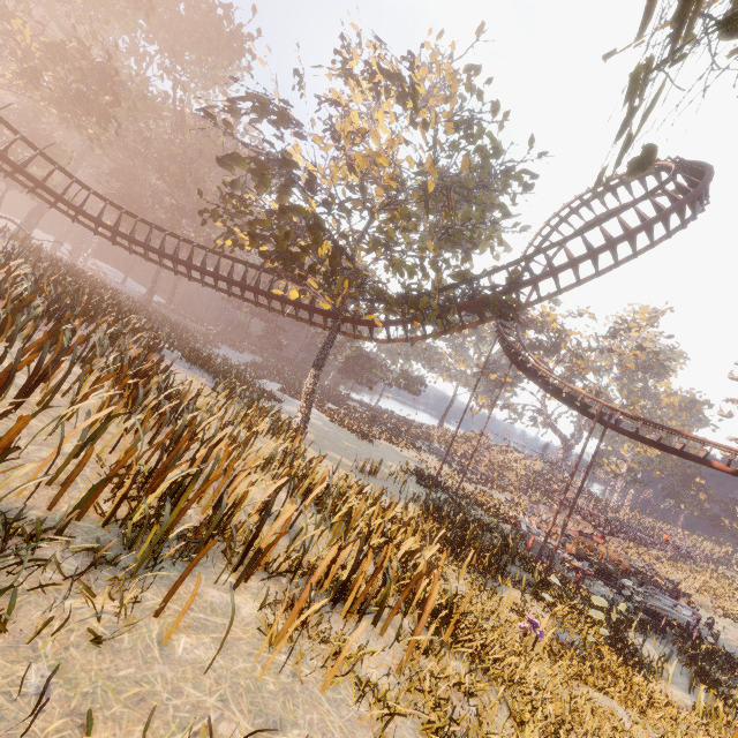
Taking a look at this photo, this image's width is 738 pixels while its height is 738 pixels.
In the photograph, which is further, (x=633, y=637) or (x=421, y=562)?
(x=633, y=637)

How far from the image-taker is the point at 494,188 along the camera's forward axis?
1953 centimetres

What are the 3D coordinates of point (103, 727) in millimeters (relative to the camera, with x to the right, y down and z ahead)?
(-1699, 2289, 2359)

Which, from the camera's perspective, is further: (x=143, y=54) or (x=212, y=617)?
(x=143, y=54)

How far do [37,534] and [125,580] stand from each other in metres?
0.84

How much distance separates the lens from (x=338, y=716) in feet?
11.9

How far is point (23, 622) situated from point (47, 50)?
4020 cm

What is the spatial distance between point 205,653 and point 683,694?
750 inches

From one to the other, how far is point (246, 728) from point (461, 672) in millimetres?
3980

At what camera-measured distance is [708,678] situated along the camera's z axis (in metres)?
16.1

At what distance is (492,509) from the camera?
27406 millimetres

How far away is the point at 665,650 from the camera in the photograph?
17.0m

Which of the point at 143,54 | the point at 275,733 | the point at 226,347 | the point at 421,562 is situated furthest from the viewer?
the point at 226,347

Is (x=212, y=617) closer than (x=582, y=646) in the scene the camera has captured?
Yes

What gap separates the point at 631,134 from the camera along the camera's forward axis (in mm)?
3260

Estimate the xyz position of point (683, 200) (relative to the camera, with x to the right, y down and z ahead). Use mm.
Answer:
(13638, -7332, 16016)

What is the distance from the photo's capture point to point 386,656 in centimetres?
516

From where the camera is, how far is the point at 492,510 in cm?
2741

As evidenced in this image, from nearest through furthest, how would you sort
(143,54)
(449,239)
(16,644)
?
(16,644) → (449,239) → (143,54)

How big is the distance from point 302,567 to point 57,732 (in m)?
4.22

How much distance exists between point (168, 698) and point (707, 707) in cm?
1832

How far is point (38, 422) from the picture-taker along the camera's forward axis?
17.8 feet

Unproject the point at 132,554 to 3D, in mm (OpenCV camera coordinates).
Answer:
(-2596, 2028, 4043)
